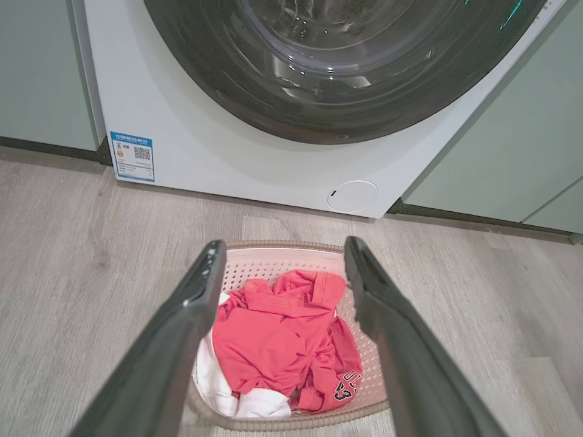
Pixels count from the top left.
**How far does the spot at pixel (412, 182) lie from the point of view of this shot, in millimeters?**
Maybe 652 millimeters.

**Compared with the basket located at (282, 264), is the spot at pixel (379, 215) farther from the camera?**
Yes.

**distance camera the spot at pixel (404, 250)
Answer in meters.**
Around 0.761 meters.

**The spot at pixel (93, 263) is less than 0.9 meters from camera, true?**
Yes.

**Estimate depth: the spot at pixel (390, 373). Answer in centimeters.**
Around 7.1 centimeters.

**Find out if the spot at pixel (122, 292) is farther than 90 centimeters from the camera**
No.

